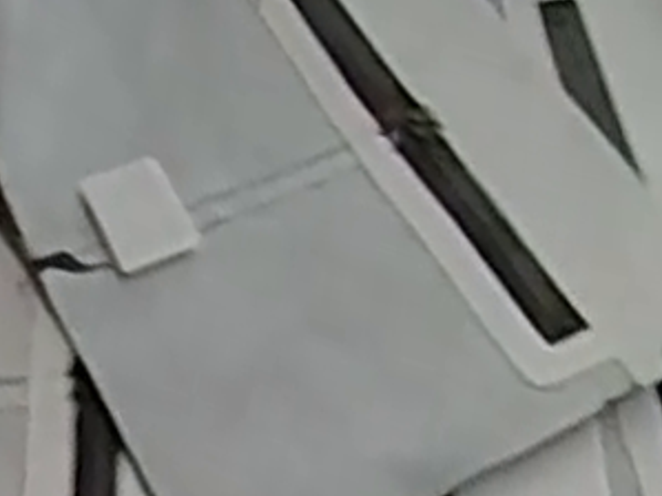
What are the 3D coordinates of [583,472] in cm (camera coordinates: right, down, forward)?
(5.2, 4.7, 34.3)

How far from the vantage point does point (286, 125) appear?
406 millimetres

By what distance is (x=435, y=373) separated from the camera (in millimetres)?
355

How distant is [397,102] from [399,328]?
6.8cm

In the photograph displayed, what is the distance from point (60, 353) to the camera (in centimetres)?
36.8

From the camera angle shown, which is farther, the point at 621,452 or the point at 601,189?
the point at 601,189

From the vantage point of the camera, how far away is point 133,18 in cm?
43.6

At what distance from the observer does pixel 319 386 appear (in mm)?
358

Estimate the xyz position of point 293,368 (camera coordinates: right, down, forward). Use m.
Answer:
(-0.008, 0.026, 0.362)

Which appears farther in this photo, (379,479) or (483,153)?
(483,153)

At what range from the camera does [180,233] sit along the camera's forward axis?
38.4 cm

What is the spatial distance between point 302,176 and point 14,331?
0.245ft

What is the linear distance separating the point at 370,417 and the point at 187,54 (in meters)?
0.122

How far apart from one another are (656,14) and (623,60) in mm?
19

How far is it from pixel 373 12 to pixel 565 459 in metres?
0.138

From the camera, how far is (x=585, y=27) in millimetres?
425

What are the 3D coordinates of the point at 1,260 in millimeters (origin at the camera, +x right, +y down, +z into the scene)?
(-75, 3, 388)

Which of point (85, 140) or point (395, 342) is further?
point (85, 140)

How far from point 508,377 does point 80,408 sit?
0.298 feet

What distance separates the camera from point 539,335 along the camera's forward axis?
1.178 ft

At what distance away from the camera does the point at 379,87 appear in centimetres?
41.1
